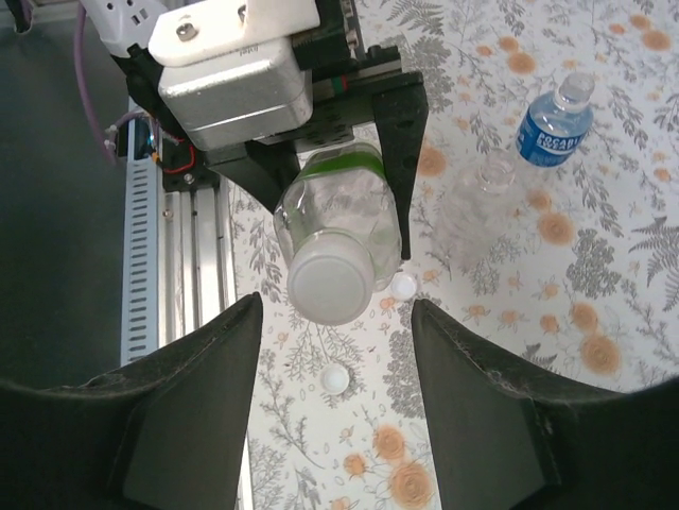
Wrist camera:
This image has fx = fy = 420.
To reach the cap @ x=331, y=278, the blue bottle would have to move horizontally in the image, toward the left.
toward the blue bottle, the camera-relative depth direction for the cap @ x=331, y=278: farther
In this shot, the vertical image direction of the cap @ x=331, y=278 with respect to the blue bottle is down.
